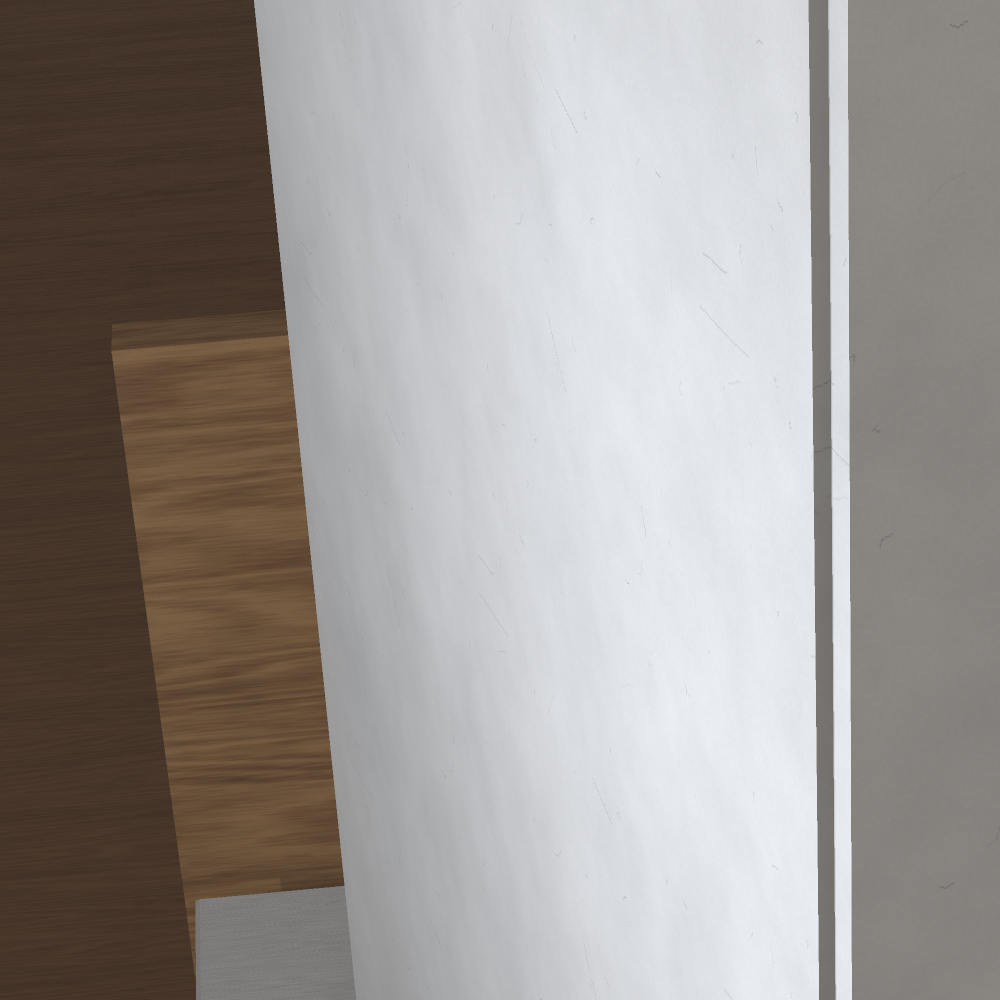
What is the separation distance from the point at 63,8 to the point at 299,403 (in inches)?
117.46

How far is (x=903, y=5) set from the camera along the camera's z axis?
596mm

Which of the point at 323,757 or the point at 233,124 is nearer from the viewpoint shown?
the point at 323,757

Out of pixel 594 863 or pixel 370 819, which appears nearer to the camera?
pixel 594 863

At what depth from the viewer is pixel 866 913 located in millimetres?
699

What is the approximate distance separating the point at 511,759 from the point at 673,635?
19.2 cm

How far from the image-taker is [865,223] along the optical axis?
2.021ft

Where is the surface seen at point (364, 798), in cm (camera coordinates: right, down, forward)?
(-4.5, 9.9, 118.9)

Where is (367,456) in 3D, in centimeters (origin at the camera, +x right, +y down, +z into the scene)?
(-3.9, -1.3, 105.9)

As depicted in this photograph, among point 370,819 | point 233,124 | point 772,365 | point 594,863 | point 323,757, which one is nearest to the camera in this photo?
point 772,365

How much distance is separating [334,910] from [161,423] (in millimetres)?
198

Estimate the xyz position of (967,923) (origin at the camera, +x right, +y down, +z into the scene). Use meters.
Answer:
(0.093, 0.084, 0.708)

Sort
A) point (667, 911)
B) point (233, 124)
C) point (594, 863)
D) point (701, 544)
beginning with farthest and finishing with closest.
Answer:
point (233, 124) > point (594, 863) > point (667, 911) > point (701, 544)

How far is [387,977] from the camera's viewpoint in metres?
1.220

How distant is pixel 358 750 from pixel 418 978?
7.8 centimetres

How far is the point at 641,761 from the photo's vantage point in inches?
32.22

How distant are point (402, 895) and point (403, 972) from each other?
41 mm

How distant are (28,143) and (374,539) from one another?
2.766m

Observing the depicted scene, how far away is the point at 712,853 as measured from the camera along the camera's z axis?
2.543 ft

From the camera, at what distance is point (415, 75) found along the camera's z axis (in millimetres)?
894

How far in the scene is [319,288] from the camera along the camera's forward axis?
3.534 feet

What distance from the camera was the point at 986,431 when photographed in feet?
2.123
